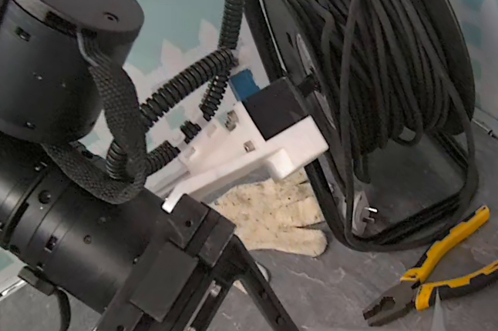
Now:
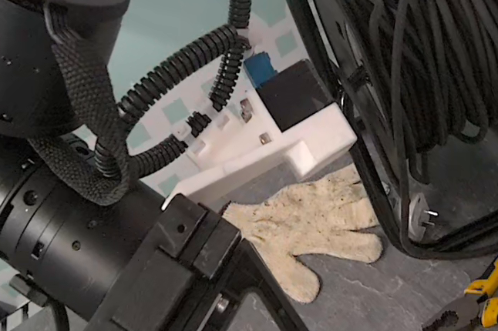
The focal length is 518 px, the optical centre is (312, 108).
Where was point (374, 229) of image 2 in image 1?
[319, 225]
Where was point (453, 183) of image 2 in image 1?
[391, 182]
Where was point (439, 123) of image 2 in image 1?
[380, 128]
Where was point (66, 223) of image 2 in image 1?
[78, 220]
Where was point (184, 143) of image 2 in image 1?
[177, 149]
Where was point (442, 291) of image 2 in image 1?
[381, 280]
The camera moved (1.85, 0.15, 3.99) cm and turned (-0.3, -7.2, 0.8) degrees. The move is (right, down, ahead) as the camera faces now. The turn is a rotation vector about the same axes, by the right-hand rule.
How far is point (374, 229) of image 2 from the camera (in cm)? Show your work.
Match in image 1: (319, 225)
Lens distortion: small, but non-square pixels can throw off triangulation
Depth by eye ≈ 57.1 cm
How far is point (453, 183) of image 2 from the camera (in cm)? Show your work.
Match in image 1: (391, 182)
Lens distortion: small, but non-square pixels can throw off triangulation
Depth by eye ≈ 58.1 cm
